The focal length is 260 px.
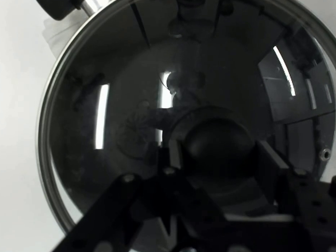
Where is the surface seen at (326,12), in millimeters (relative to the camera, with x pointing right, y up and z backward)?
(188, 135, -313)

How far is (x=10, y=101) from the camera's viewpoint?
13.06 inches

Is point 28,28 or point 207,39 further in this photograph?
point 28,28

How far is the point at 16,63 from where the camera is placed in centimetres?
32.4

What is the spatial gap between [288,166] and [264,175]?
0.73 inches

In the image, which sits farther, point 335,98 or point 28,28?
point 28,28

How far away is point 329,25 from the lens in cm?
31.5

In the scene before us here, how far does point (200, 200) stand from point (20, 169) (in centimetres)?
32.4

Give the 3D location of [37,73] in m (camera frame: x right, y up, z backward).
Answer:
(-0.162, 0.065, -0.327)

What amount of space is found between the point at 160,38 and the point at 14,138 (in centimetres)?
24.9

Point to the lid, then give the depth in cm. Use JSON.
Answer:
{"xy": [138, 62], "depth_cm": 20.5}

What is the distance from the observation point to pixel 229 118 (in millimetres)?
167

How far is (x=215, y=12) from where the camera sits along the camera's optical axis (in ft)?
0.663

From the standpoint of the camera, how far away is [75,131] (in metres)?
0.210

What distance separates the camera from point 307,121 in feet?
0.697

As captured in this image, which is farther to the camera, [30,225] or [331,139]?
[30,225]

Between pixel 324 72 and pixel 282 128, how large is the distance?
5.6cm

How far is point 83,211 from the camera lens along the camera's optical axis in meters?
0.210
